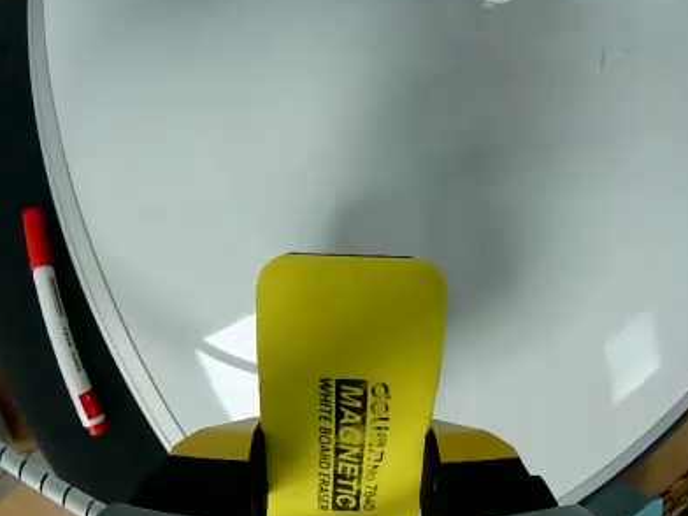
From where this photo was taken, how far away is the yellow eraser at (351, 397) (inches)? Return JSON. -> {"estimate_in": 3.5}
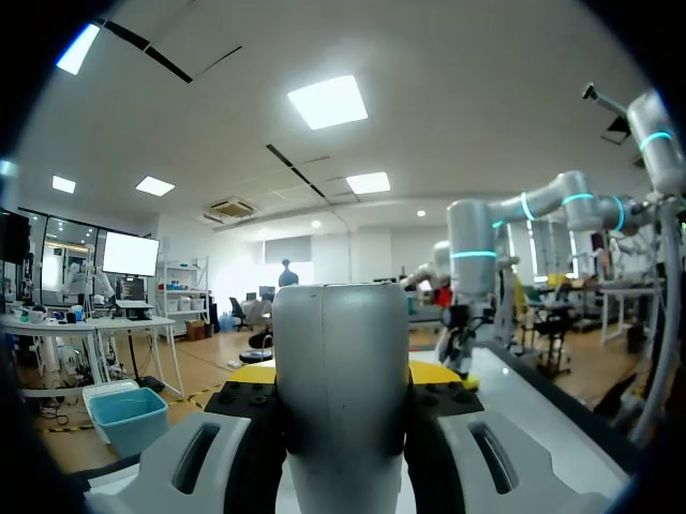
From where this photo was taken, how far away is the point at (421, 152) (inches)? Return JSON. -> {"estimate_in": 100.7}
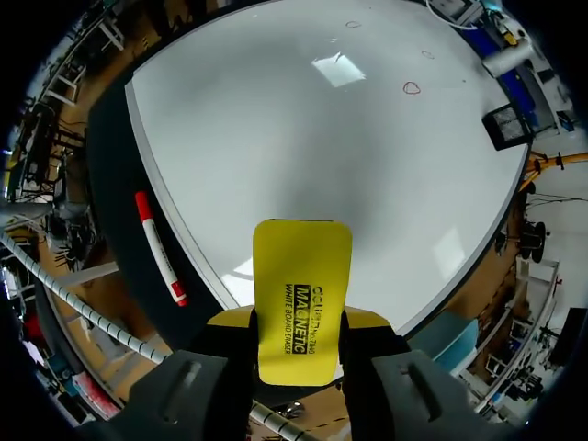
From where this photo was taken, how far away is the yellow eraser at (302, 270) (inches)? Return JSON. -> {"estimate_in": 3.4}
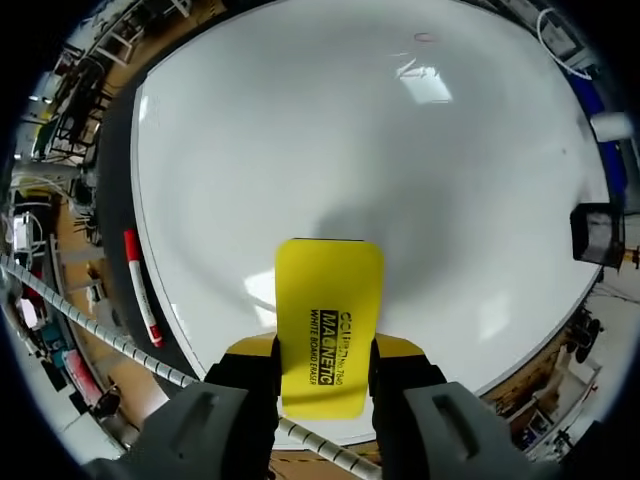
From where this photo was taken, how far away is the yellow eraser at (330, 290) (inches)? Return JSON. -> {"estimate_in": 3.5}
